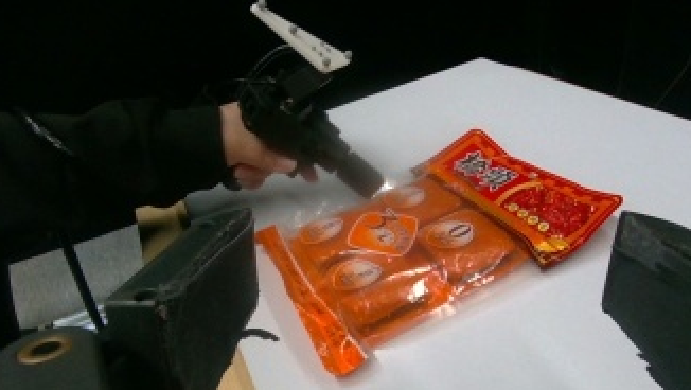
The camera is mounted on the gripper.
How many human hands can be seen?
Just one.

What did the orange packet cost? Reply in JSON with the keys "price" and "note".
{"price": null, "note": "The photo doesn't show what the packet cost, so I can't tell."}

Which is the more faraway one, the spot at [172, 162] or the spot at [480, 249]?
The spot at [172, 162] is farther.

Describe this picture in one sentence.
A person's hand with a black device reaches over shiny orange and red packaging on a white surface, with dark gripper jaws at the edges of the view.

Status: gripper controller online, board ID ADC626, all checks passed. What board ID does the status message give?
ADC626

